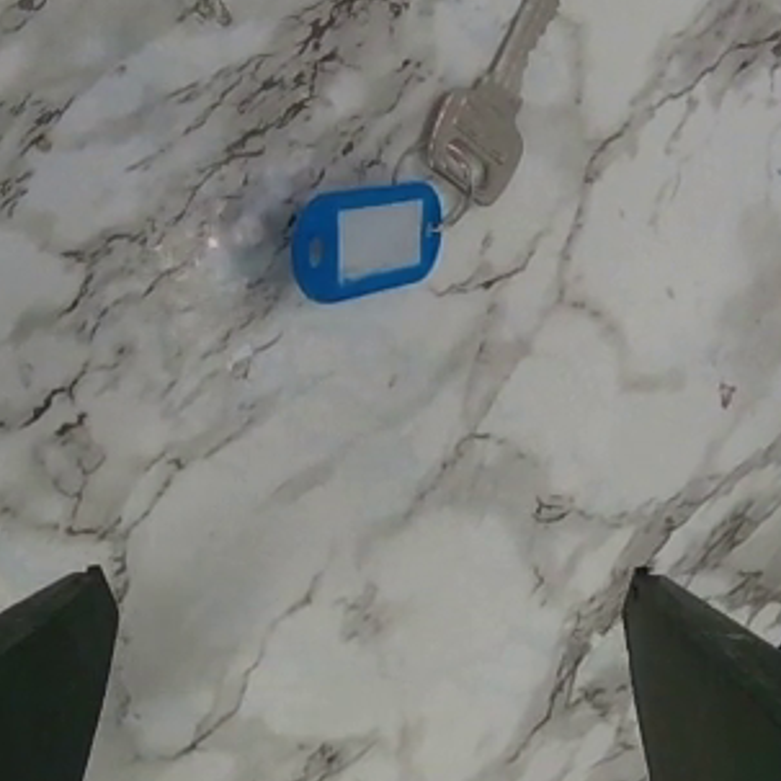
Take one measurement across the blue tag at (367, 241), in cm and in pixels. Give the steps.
Real size: about 2.2 cm
Endpoints: (361, 190), (374, 292)
Size in pixels = sqrt((374 - 361)^2 + (292 - 190)^2) = 103 px
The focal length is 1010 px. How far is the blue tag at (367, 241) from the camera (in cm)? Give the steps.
Distance = focal length * real size / size in pixels = 1010 * 2.2 / 103 = 21.6 cm
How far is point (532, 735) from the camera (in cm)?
30.7
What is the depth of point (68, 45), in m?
0.179
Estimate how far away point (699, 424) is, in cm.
30.1
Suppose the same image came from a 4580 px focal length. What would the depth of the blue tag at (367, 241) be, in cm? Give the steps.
Distance = focal length * real size / size in pixels = 4580 * 2.2 / 103 = 97.8 cm
